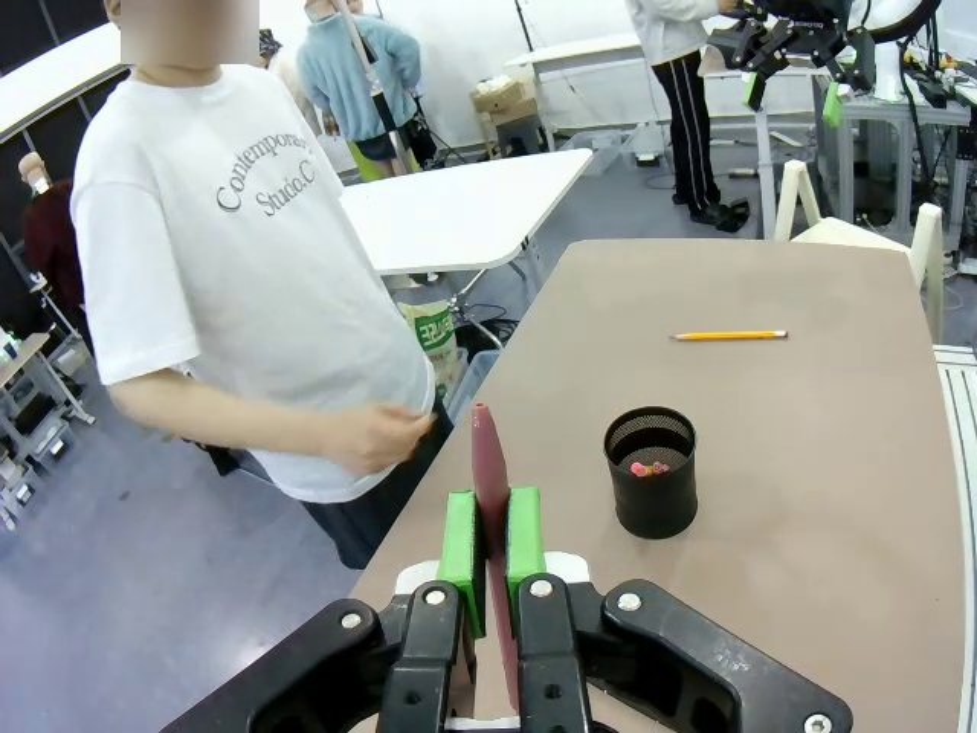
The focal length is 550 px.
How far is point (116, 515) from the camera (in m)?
2.356
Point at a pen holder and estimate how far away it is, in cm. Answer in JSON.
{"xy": [657, 504], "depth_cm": 47.2}
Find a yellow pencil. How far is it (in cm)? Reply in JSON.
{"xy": [724, 335], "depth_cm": 68.6}
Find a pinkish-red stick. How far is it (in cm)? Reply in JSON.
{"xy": [490, 474], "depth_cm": 14.3}
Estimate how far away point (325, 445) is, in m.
0.561
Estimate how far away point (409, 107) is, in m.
2.711
